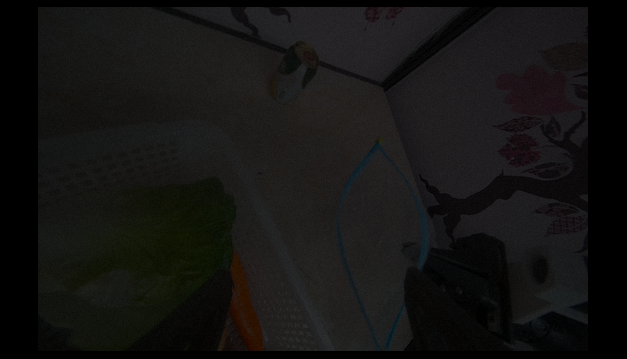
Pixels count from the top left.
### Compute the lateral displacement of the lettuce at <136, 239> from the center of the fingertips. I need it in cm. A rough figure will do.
left: 15

